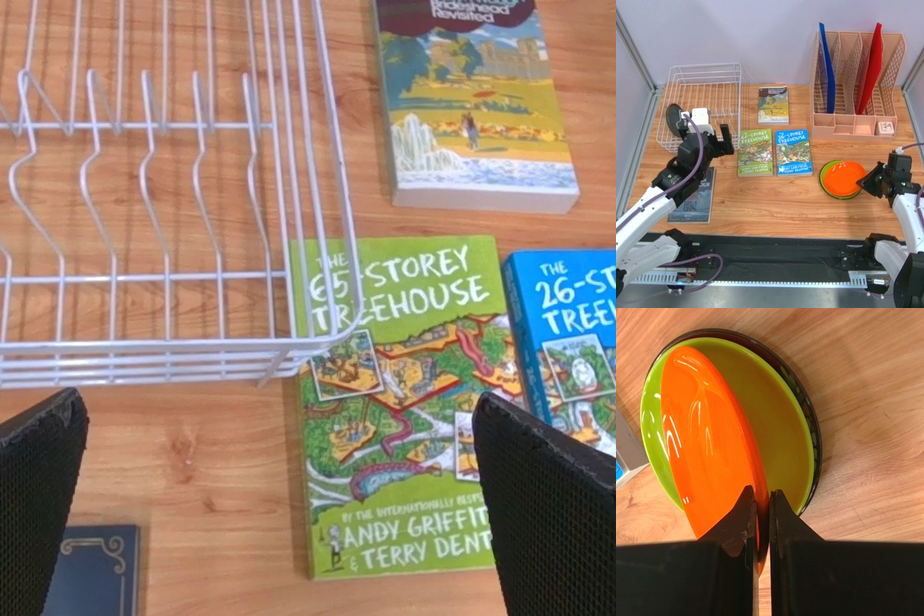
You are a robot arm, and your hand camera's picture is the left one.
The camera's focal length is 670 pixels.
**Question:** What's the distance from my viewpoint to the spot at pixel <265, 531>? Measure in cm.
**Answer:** 36.1

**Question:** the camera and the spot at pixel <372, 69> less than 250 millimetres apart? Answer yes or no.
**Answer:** no

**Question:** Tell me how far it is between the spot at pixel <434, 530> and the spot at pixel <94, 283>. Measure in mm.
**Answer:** 244

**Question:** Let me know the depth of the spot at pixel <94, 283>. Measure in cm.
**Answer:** 40.4

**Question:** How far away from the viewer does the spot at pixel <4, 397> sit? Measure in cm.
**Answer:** 36.8

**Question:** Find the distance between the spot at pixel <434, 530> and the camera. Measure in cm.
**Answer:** 35.1

